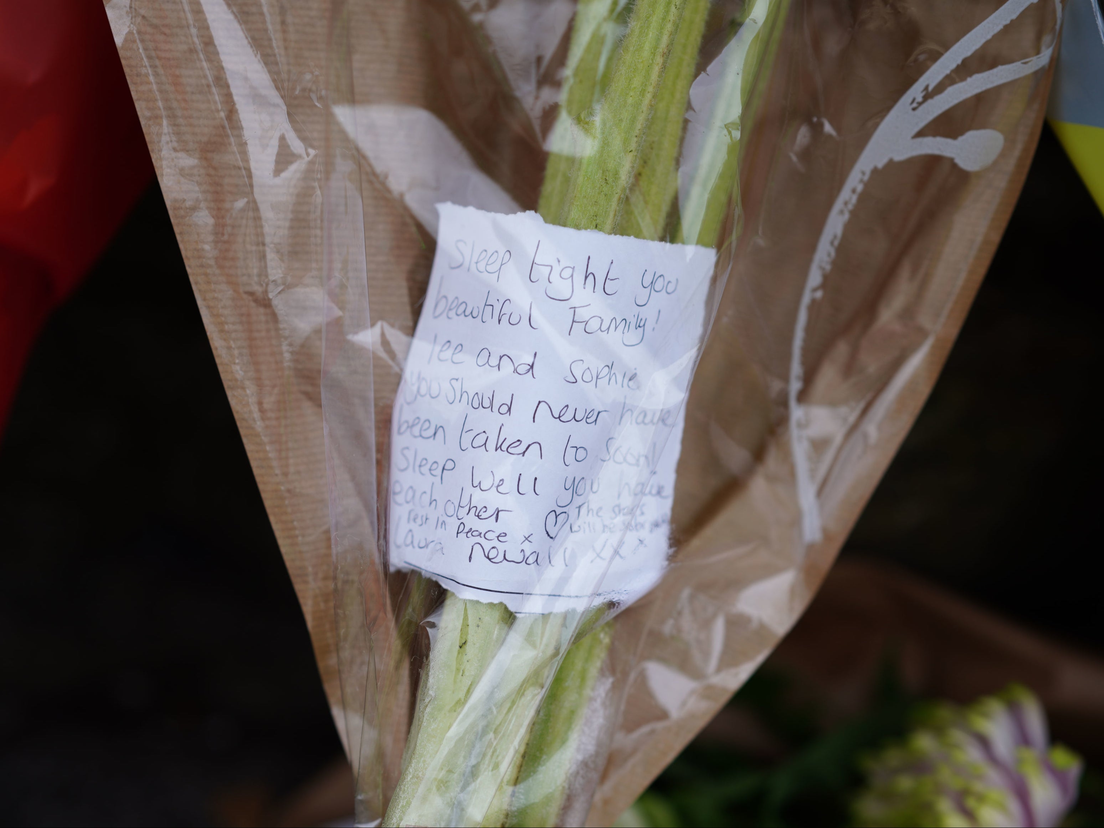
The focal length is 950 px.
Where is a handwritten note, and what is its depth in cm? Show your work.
Position in the image: (544, 412)
Edges: (508, 605), (578, 230)
Size in pixels = sqrt((578 - 508)**2 + (605 - 230)**2) = 381 px
True size ~ 10.0 cm
Distance from the camera = focal length * true size / size in pixels = 950 * 10.0 / 381 = 24.9 cm
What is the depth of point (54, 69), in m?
0.270
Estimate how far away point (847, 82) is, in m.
0.275
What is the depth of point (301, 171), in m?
0.264
